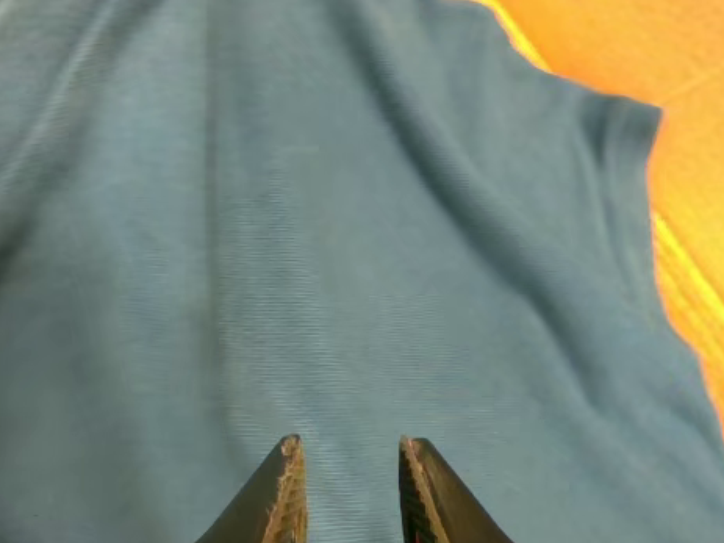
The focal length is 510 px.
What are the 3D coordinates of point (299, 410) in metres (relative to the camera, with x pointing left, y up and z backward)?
(0.019, -0.042, -0.151)

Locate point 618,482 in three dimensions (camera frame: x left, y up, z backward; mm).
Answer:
(-107, -88, -209)

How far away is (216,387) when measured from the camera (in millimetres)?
141

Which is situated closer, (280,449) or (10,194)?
(280,449)

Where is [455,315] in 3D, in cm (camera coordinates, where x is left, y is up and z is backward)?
(-3.6, -1.7, -19.2)

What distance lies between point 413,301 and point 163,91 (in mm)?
109

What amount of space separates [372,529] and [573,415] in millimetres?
101

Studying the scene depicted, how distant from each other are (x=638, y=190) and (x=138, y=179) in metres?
0.259

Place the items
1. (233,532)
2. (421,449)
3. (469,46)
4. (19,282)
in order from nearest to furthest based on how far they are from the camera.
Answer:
(233,532) < (421,449) < (19,282) < (469,46)

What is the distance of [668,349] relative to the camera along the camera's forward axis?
0.218 metres

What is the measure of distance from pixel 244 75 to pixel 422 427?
0.136 metres

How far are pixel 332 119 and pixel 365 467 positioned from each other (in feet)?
0.406

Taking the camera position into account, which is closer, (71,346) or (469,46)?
(71,346)

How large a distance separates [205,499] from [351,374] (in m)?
0.056

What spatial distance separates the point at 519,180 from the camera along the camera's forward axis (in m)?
0.237

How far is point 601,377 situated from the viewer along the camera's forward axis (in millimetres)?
208

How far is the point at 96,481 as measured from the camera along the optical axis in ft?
0.395

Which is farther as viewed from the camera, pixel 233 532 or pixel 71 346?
pixel 71 346

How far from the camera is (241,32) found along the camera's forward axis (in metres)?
0.183

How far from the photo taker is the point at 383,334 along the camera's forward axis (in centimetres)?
17.4

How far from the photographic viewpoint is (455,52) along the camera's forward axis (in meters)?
0.243

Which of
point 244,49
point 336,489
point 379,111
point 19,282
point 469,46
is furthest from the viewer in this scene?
point 469,46

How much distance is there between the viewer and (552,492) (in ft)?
0.624
